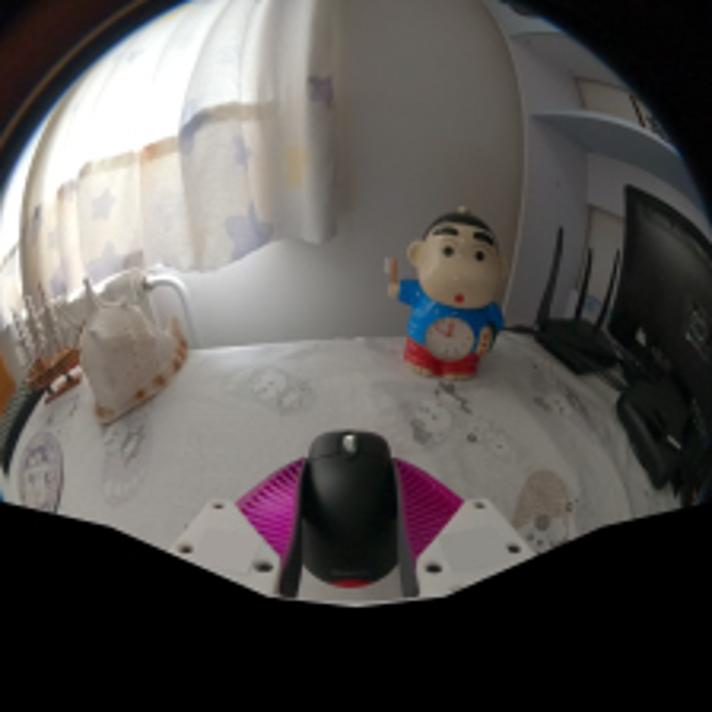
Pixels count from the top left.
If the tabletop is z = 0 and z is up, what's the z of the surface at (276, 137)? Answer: 36.2 cm
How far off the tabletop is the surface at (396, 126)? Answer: 39.2 cm
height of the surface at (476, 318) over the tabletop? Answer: 9.8 cm
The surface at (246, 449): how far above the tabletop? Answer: 0.0 cm
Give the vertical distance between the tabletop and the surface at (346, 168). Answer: 28.1 cm
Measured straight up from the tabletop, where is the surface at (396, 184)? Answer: 24.6 cm
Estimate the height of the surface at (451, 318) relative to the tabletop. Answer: 9.5 cm
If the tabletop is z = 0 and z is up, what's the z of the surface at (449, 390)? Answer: 0.0 cm
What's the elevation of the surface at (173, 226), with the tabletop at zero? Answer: 20.3 cm
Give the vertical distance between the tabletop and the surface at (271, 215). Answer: 18.2 cm
